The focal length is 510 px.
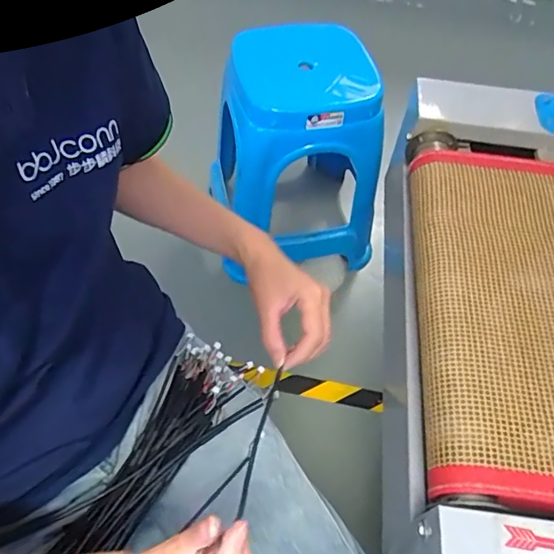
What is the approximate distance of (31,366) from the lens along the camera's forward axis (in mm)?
355

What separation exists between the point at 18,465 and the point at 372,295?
97.7cm

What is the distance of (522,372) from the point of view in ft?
1.542

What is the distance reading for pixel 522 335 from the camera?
1.621 ft

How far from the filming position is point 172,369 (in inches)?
19.02

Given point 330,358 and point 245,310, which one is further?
point 245,310

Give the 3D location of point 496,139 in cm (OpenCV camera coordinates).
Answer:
(28.3, -17.7, 65.6)

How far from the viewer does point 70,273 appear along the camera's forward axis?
362mm

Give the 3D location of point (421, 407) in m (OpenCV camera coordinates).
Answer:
(0.139, 0.126, 0.491)

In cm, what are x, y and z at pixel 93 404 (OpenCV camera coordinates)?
(-14.6, 10.2, 40.5)

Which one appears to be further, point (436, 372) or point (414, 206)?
point (414, 206)

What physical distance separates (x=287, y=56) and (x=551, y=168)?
577 millimetres

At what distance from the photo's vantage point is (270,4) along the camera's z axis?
2.032 meters

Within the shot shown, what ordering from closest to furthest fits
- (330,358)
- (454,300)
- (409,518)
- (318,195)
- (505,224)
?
1. (409,518)
2. (454,300)
3. (505,224)
4. (330,358)
5. (318,195)

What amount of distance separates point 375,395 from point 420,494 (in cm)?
57.8

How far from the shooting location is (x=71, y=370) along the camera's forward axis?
396 millimetres

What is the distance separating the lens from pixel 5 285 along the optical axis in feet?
1.037

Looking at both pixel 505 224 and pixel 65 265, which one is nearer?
pixel 65 265

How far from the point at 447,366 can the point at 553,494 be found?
0.131 metres

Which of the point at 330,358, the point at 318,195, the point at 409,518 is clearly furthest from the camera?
the point at 318,195

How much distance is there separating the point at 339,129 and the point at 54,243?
72.3 centimetres

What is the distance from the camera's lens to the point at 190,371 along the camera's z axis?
0.493 meters

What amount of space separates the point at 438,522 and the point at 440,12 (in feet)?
6.896
